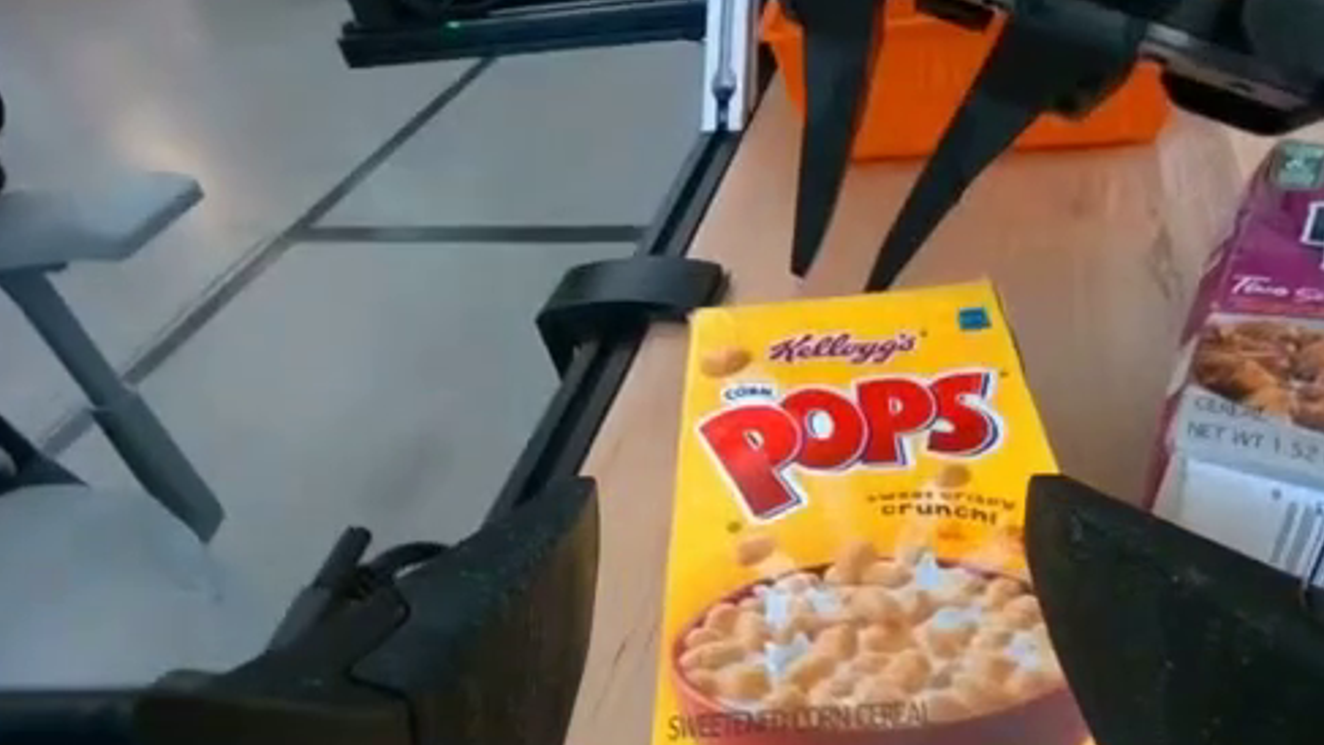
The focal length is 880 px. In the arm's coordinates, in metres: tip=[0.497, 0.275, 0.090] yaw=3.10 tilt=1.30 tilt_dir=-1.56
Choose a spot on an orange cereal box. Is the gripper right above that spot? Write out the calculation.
Orange cereal box: pixel (868, 721)
Spot straight below the gripper: (846, 686)
Error right in the picture ≈ 0.003 m
Error up in the picture ≈ -0.005 m
Picture right, in the arm's axes = (cos(yaw), sin(yaw)) = (cos(3.10), sin(3.10)) = (-0.999, 0.042)
Picture up, in the arm's axes = (-sin(yaw), cos(yaw)) = (-0.042, -0.999)
Move = error right × picture right + error up × picture up = 0.003 × (-0.999, 0.042) + (-0.005) × (-0.042, -0.999) = (-0.003, 0.005) m
Goal = tip + move = (0.497, 0.275) + (-0.003, 0.005) = (0.494, 0.280) m
Length of the move = √((-0.003)² + 0.005²) = 0.006 m
Lined up (within 0.02 m)? 0.006 < 0.02, so yes
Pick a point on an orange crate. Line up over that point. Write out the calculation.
Orange crate: pixel (933, 53)
Spot straight below the gripper: (846, 686)
Error right in the picture ≈ 0.057 m
Error up in the picture ≈ 0.232 m
Picture right, in the arm's axes = (cos(yaw), sin(yaw)) = (cos(3.10), sin(3.10)) = (-0.999, 0.042)
Picture up, in the arm's axes = (-sin(yaw), cos(yaw)) = (-0.042, -0.999)
Move = error right × picture right + error up × picture up = 0.057 × (-0.999, 0.042) + 0.232 × (-0.042, -0.999) = (-0.067, -0.229) m
Goal = tip + move = (0.497, 0.275) + (-0.067, -0.229) = (0.430, 0.046) m
Length of the move = √((-0.067)² + (-0.229)²) = 0.239 m
Lined up to begin with (within 0.02 m)? 0.239 ≥ 0.02, so no
